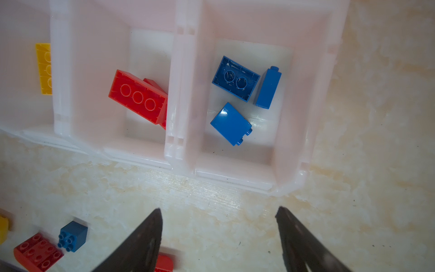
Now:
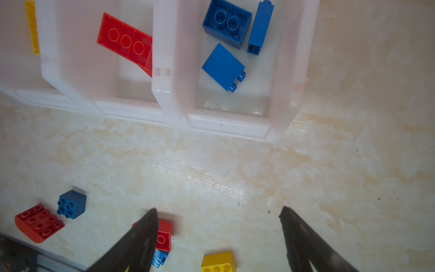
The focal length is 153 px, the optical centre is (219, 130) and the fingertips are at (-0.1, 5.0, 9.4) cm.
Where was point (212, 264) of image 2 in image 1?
out of view
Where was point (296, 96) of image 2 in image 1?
[302, 173]
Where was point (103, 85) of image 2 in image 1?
[111, 130]
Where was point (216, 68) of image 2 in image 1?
[224, 126]
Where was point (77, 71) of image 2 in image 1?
[89, 124]
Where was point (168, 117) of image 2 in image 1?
[176, 169]
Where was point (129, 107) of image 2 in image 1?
[137, 156]
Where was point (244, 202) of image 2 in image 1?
[245, 242]
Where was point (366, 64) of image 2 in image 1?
[365, 123]
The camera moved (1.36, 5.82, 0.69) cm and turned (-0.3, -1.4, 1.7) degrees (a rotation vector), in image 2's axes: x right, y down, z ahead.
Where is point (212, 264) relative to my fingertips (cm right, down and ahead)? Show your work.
Same point in image 1: out of view, so can't triangulate
Depth ≈ 23.3 cm
Right of the camera ≈ -1.1 cm
Down from the camera ≈ 19.1 cm
Offset = (right, down, depth) - fingertips = (-1.1, 19.1, 23.3) - (-0.1, 5.0, 9.4) = (-1.0, 14.1, 13.9) cm
Would the fingertips close on that exact spot? no
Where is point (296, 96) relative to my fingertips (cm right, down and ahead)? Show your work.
Same point in image 1: (302, 173)
Lens distortion: small
Corrected for the turn = (302, 173) rotated by (0.3, 1.4, -1.7) degrees = (308, 170)
Shift in y = 170 - 96 = 74 px
Pixels from centre = 170 - 130 = 40 px
Depth = (focal length · move down - pixels from centre · move ahead) / shift = (153 · 5.82 - 40 · 0.69) / 74 = (890.46 - 27.6) / 74 = 862.86 / 74 = 11.7 cm
Right of the camera ≈ 5.9 cm
Down from the camera ≈ -2.4 cm
Offset = (right, down, depth) - fingertips = (5.9, -2.4, 11.7) - (-0.1, 5.0, 9.4) = (6.0, -7.4, 2.3) cm
Would the fingertips close on that exact spot? no
